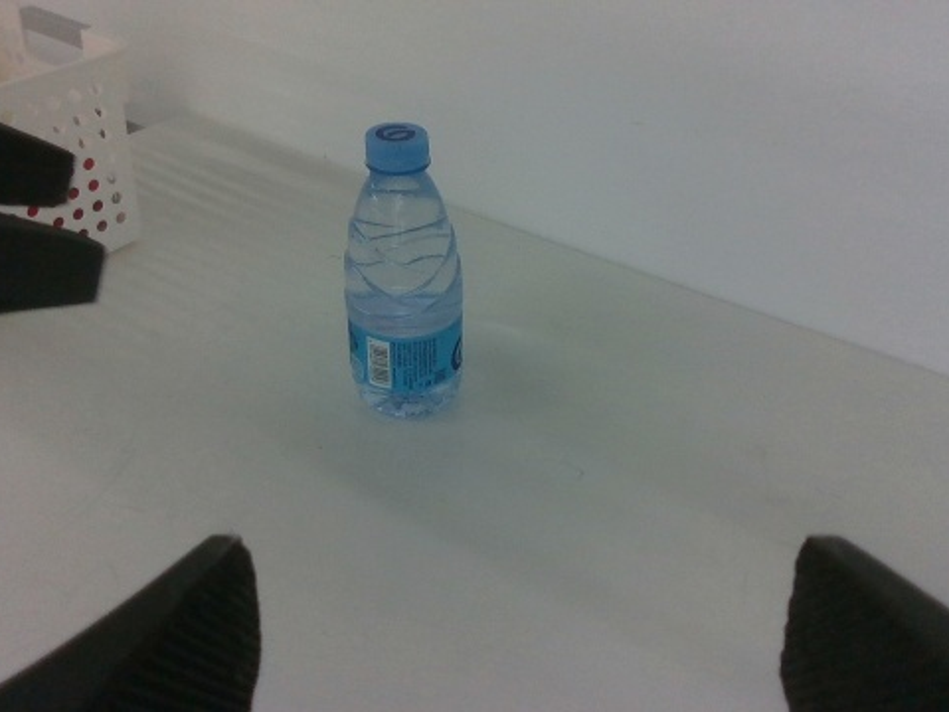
(1) How far forward of the tool tip is the bottle, along the tool axis?
Solution: Roughly 0.343 m
(2) In the end effector frame, what up/down move lines me up with the blue cap?
Solution: Up: 0.019 m
(3) Should the hand be moved left or right to match up with the blue cap?
Solution: Left
